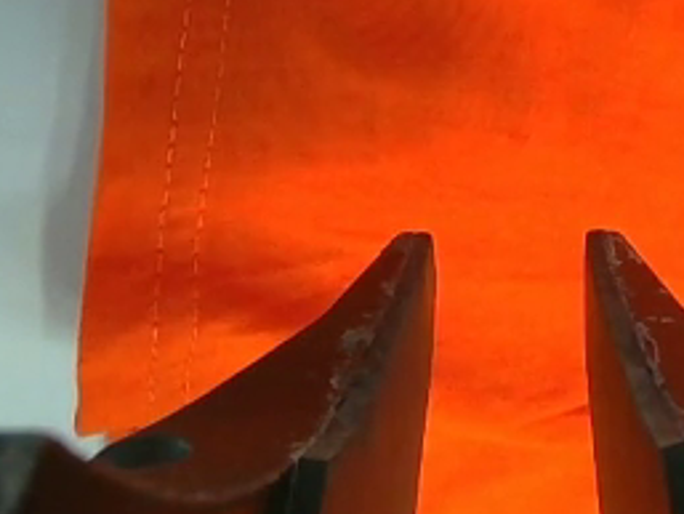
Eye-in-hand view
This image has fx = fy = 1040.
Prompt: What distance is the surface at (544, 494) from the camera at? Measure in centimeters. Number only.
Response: 21.4

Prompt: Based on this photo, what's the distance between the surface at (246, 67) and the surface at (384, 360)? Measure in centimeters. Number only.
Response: 7.4

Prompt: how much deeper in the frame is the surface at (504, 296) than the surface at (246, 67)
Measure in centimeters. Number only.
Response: 2.6

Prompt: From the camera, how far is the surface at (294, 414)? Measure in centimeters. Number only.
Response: 8.8

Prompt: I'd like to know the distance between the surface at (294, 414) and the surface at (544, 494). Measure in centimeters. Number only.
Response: 13.8

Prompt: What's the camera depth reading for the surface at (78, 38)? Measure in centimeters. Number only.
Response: 16.1

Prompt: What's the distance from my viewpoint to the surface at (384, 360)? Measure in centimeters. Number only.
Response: 9.9

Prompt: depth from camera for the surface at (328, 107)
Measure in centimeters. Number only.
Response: 16.4

